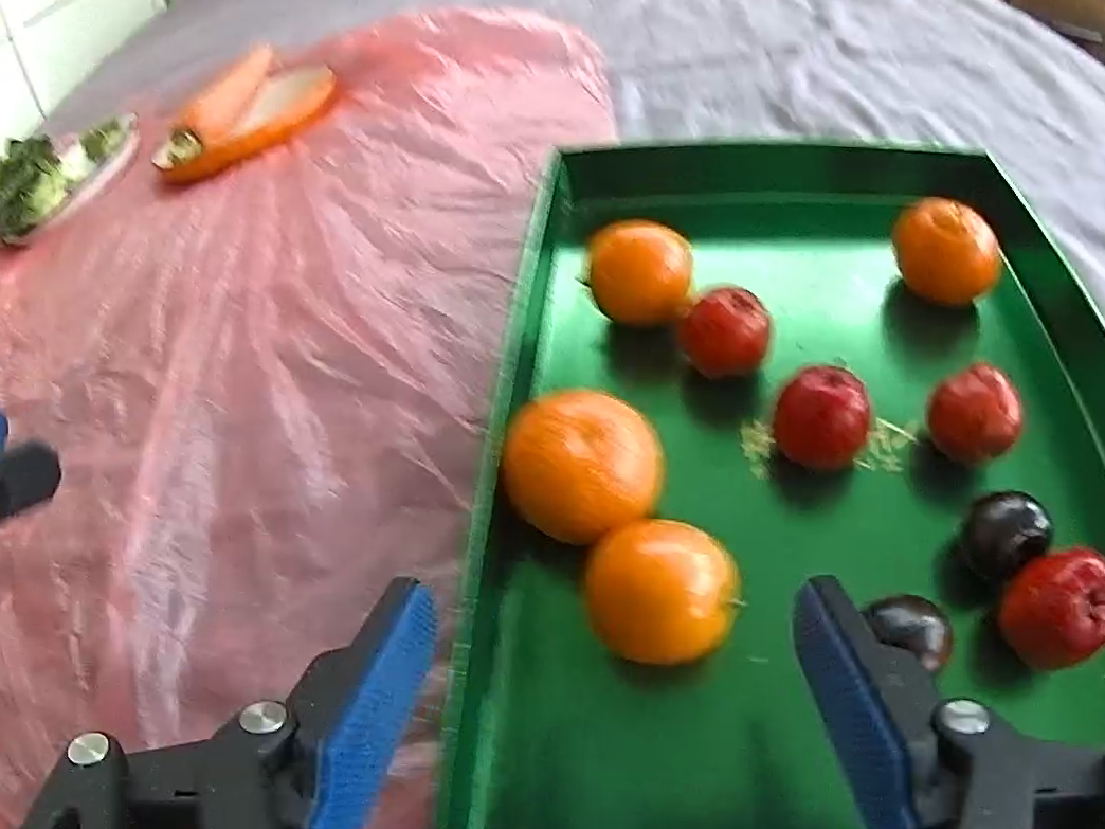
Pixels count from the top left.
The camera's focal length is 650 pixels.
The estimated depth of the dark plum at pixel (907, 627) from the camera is 5.7 inches.
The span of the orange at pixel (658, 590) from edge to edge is 1.5 inches.
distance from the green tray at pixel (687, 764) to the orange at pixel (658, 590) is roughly 1.9 inches
